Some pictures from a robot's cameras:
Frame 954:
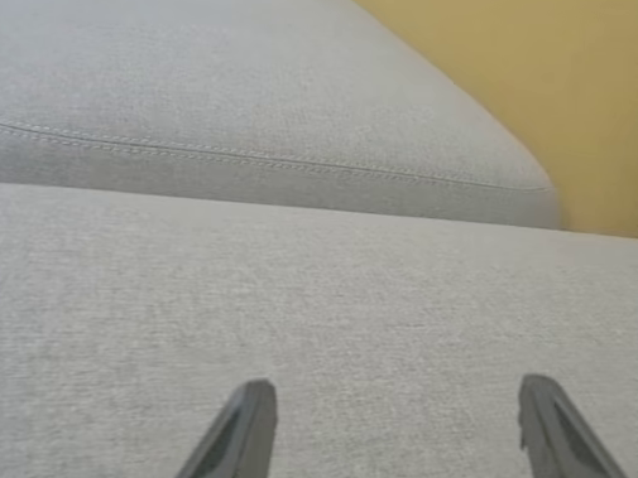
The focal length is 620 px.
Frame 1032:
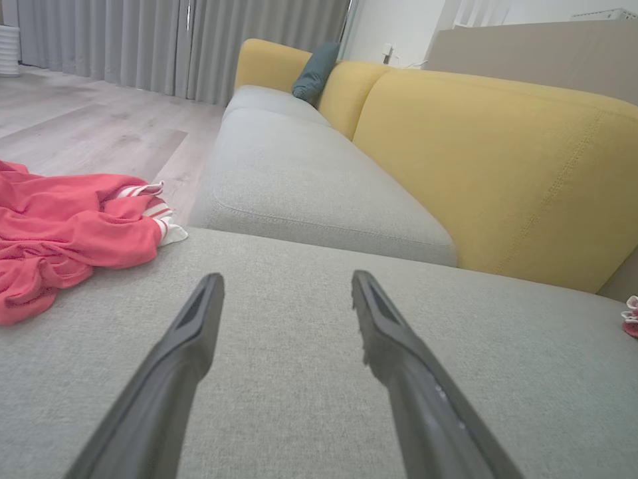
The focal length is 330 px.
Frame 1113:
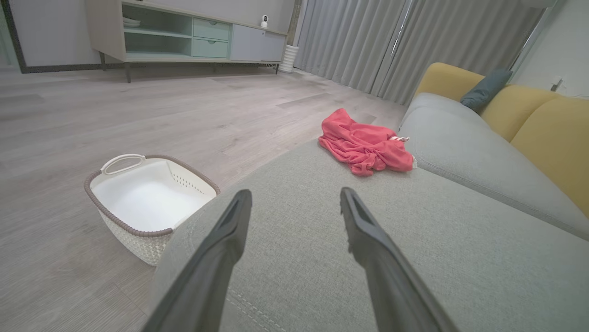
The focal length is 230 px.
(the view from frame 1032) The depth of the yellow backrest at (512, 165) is seven hundred one millimetres.
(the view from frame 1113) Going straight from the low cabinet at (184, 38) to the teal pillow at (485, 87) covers two thousand six hundred ninety-seven millimetres.
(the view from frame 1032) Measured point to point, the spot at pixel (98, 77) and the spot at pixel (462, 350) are four thousand forty-three millimetres apart.
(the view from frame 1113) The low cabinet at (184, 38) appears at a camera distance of one thousand eight hundred thirteen millimetres.
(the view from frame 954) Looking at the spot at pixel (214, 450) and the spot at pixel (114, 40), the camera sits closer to the spot at pixel (214, 450).
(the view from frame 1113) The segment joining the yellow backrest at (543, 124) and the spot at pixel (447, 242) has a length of one thousand four hundred nineteen millimetres.
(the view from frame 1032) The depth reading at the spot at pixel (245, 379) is two hundred twenty-four millimetres.
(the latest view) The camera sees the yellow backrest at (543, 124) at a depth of one thousand one hundred nine millimetres.
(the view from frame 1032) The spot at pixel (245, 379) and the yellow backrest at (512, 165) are six hundred ninety-seven millimetres apart.
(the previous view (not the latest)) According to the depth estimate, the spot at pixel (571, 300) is five hundred thirty-one millimetres from the camera.
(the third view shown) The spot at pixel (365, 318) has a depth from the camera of two hundred five millimetres.
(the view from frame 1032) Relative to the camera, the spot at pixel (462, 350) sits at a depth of three hundred seventeen millimetres.
